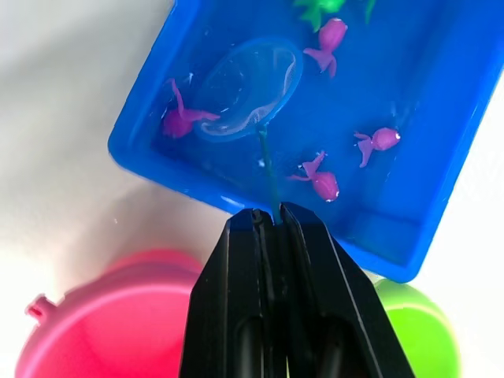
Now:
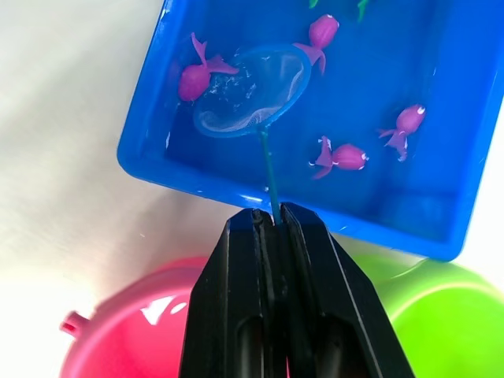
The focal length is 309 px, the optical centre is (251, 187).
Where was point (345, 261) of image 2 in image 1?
on the gripper
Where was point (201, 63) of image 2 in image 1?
moved
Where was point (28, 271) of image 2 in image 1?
out of view
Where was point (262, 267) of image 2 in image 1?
on the gripper
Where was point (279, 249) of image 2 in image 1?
on the gripper
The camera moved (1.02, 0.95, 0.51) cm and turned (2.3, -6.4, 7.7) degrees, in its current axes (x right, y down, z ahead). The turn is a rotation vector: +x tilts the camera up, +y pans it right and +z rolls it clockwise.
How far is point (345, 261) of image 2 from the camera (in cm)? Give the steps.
In image 1: it moves with the camera, so can't triangulate
Depth ~ 6.6 cm
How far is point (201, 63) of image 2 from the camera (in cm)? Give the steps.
In image 1: it moved, so can't triangulate
Depth ~ 19.2 cm
